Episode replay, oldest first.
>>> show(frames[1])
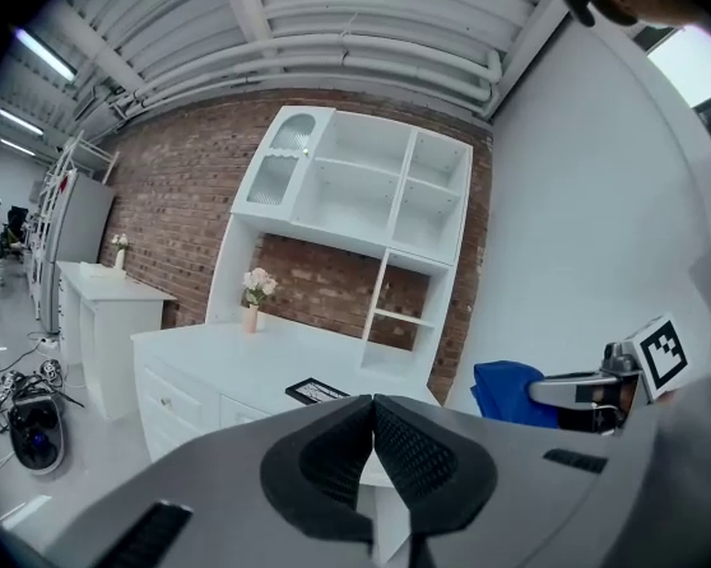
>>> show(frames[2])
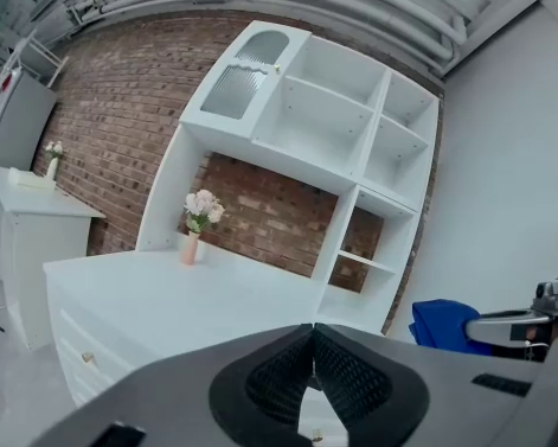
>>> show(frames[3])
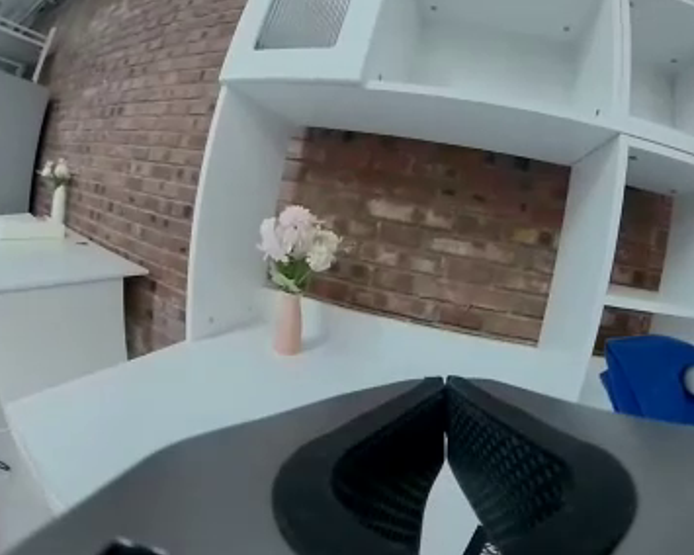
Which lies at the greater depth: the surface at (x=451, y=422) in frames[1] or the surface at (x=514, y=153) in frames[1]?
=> The surface at (x=514, y=153) in frames[1]
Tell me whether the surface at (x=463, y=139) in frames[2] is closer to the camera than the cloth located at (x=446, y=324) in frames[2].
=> No
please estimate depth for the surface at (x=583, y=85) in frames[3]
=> 0.37 m
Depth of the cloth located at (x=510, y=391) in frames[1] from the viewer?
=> 0.17 m
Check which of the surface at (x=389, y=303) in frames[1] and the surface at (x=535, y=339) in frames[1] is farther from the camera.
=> The surface at (x=389, y=303) in frames[1]
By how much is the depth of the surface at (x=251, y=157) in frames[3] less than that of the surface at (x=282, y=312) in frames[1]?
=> 0.41 m
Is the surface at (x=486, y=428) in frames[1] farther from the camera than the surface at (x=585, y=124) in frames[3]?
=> No
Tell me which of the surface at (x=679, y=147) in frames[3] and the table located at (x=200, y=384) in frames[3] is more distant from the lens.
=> The table located at (x=200, y=384) in frames[3]
